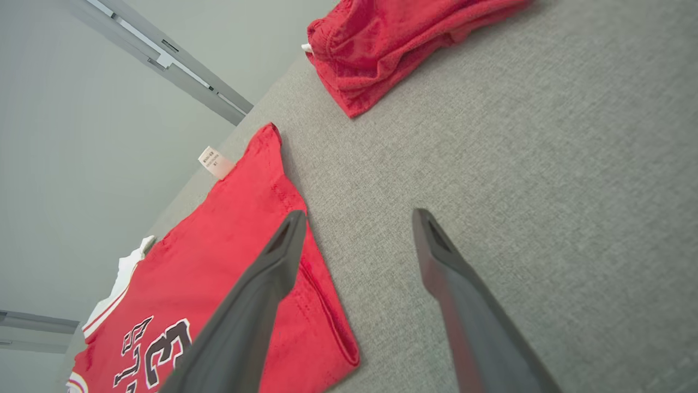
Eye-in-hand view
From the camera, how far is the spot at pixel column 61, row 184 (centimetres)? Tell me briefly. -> I'd say 64.2 cm.
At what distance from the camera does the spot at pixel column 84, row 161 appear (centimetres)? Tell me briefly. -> 63.5 cm, roughly.
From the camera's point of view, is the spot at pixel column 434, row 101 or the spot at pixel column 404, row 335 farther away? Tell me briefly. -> The spot at pixel column 434, row 101, by depth.
